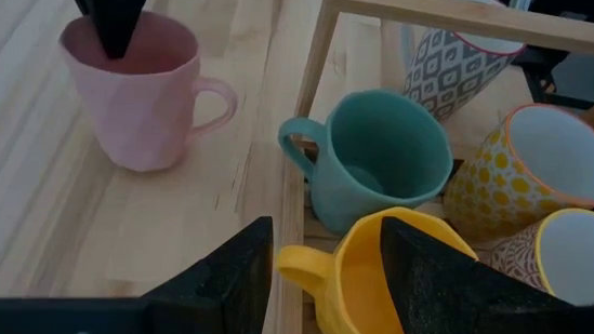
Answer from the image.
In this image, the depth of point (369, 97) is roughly 0.253 m.
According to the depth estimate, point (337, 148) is 0.290 m from the camera.
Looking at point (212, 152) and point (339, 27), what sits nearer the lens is point (212, 152).
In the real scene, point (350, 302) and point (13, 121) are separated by 0.327 m, point to point.
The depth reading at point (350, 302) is 0.269 m.
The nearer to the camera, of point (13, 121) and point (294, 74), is point (13, 121).
